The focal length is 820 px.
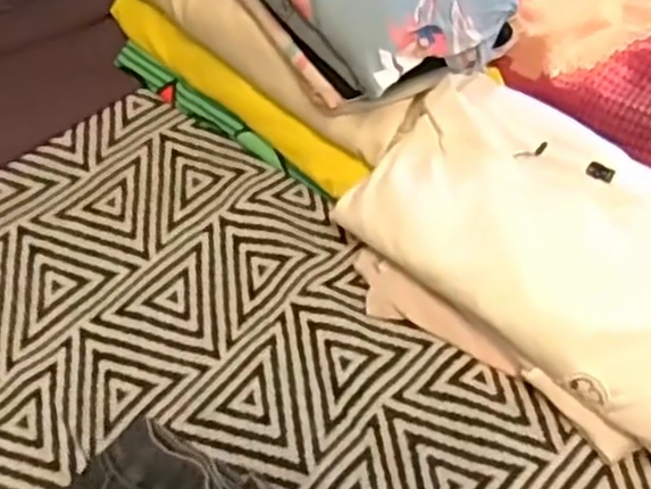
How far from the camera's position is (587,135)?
2.058 feet

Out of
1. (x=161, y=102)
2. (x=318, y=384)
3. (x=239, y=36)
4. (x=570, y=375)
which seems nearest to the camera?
(x=570, y=375)

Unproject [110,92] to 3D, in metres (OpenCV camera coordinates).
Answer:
(-0.204, -0.145, 0.778)

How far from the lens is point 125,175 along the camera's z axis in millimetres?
735

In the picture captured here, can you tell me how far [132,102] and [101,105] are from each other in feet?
0.093

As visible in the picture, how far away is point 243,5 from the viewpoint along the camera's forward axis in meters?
0.665

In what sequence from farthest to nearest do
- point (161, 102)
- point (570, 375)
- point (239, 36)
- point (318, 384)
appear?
1. point (161, 102)
2. point (239, 36)
3. point (318, 384)
4. point (570, 375)

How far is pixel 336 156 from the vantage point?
2.201ft

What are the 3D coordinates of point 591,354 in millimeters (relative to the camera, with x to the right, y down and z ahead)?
(177, 72, 550)

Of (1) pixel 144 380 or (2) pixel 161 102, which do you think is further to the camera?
(2) pixel 161 102

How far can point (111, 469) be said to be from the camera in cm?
56.9

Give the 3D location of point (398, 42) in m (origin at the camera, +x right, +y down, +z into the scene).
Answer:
(0.052, -0.145, 0.577)

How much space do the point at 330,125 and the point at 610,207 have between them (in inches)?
8.88

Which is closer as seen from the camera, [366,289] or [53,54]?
[366,289]

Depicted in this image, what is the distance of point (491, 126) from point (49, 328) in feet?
1.251

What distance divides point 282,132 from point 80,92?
204mm

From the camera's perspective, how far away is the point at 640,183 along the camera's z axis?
595 mm

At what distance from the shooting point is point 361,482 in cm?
57.2

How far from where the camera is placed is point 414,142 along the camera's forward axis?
0.643 metres

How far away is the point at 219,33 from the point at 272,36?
76 millimetres

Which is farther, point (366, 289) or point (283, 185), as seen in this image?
point (283, 185)

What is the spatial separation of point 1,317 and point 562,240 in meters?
0.432

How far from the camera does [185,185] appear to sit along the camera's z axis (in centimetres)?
72.8
